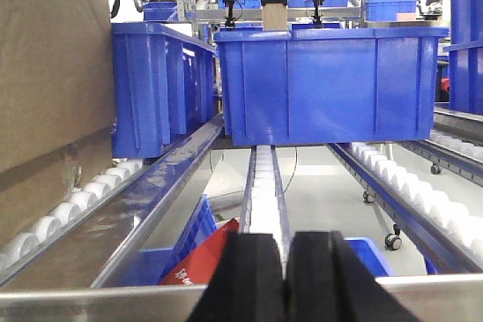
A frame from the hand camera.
### Looking at the blue bin, how wide is it?
[1] 289 mm
[2] 174 mm
2

### Give me a length estimate for the blue bin.
[1] 32 mm
[2] 330 mm
[3] 151 mm
[4] 69 mm
2

### distance from camera to the blue bin?
[1] 316 mm
[2] 661 mm
2

